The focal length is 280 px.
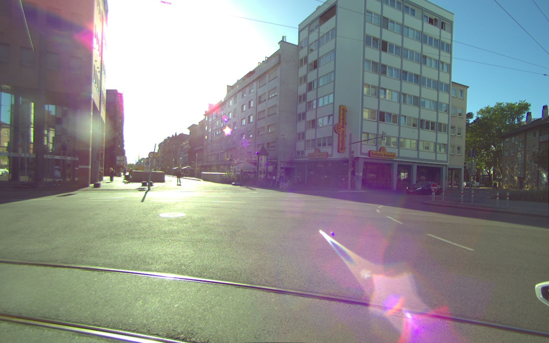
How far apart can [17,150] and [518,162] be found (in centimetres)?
8424

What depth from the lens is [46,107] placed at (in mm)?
22718

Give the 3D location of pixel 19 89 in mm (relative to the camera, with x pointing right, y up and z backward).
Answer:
(-19494, 6151, -21344)

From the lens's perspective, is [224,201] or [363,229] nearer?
[363,229]

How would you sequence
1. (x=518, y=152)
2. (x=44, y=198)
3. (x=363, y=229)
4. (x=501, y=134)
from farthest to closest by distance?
1. (x=501, y=134)
2. (x=518, y=152)
3. (x=44, y=198)
4. (x=363, y=229)

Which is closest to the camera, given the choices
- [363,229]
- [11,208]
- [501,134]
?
[363,229]

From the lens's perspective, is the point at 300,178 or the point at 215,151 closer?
the point at 300,178

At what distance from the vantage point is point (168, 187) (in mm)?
21607

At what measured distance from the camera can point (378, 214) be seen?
10.9m

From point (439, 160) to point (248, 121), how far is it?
1312 inches

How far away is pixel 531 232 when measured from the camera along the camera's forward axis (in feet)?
26.7

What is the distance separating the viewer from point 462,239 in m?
6.97

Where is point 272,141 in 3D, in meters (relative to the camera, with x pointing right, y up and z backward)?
(-0.75, 5.02, -46.13)

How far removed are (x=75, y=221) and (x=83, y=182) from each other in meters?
17.7

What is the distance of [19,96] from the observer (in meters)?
21.2

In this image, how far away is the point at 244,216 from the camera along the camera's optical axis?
29.5 feet

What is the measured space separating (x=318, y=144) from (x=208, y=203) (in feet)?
102

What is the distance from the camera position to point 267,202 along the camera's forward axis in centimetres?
1321

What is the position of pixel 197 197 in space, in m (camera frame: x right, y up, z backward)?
(-4.04, -1.16, -14.33)

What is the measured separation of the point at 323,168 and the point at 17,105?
32.9 m

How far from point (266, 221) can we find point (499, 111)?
91.6 metres

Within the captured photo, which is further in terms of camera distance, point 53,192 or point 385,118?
point 385,118

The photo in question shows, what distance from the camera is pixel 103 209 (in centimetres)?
898
